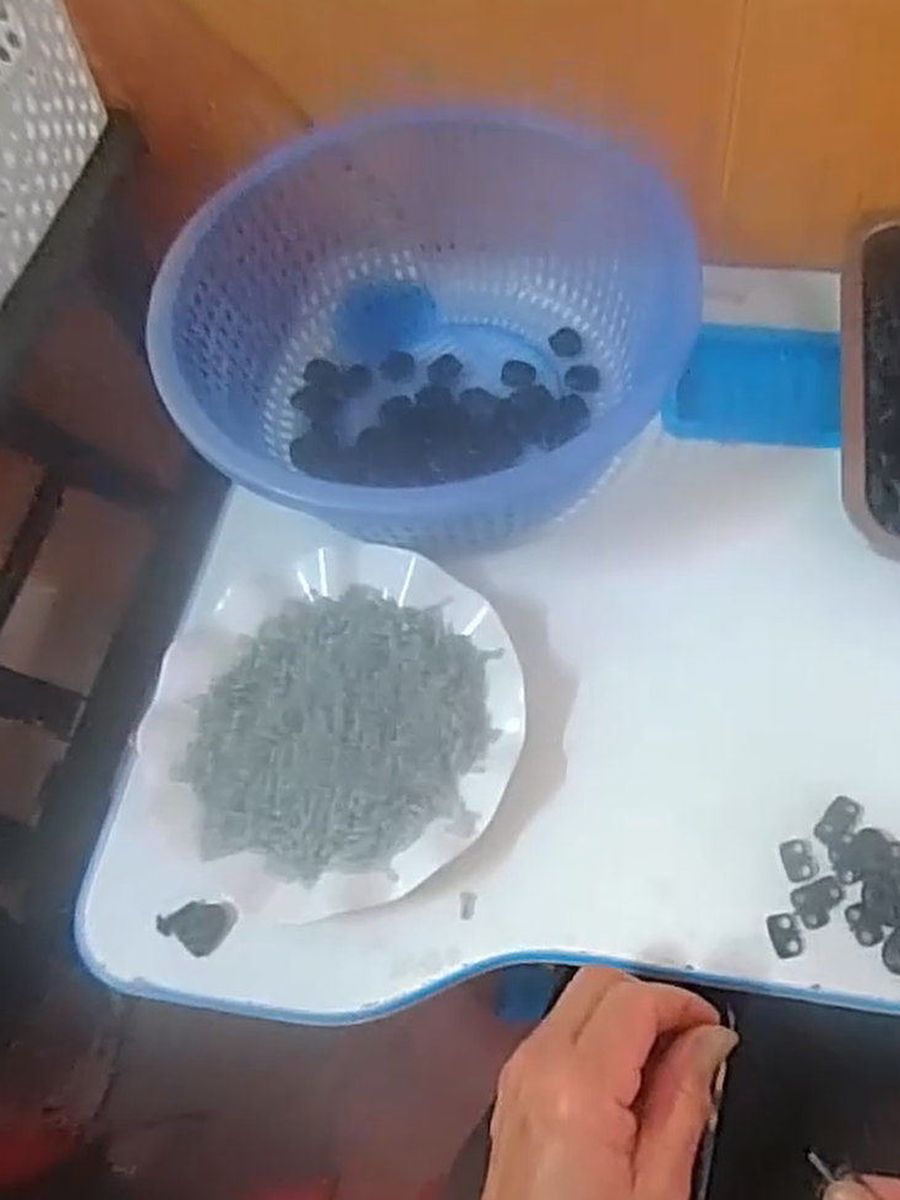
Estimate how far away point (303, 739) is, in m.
0.42
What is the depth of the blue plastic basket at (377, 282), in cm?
50.8
